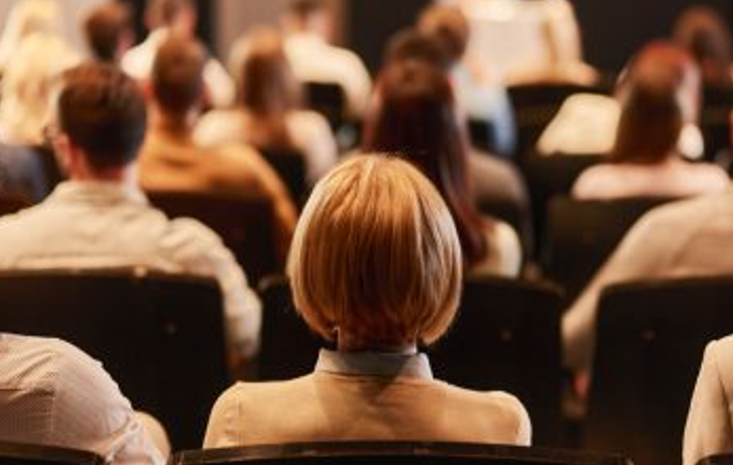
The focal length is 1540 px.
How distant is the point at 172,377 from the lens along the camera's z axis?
2.93 meters

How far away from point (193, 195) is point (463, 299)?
1186mm

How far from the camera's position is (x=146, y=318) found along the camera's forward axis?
284 centimetres

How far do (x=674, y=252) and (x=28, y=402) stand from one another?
67.4 inches

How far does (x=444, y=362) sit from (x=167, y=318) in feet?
1.70

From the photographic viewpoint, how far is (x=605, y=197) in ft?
12.9

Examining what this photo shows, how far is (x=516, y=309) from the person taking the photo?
9.20 feet

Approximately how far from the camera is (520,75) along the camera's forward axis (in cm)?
854

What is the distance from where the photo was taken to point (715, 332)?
107 inches

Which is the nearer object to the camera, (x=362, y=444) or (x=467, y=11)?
(x=362, y=444)

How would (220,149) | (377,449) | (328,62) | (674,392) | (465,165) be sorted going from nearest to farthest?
(377,449) → (674,392) → (465,165) → (220,149) → (328,62)

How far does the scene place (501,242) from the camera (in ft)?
11.8

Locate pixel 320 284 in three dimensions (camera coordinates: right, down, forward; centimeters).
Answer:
(-6, 7, 197)

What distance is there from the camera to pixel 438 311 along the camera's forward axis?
6.50 feet

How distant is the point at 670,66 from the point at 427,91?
42.5 inches

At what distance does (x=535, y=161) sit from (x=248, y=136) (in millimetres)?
1083

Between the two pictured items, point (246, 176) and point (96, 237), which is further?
point (246, 176)

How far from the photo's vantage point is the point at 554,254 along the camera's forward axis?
3813 millimetres

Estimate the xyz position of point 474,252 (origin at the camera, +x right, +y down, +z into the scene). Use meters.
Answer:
(0.24, 0.05, 3.49)

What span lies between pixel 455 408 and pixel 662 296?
0.86m

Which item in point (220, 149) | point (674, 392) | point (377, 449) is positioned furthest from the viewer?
point (220, 149)

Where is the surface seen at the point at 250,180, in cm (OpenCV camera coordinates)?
(-32, -14, 426)

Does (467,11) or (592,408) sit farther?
(467,11)
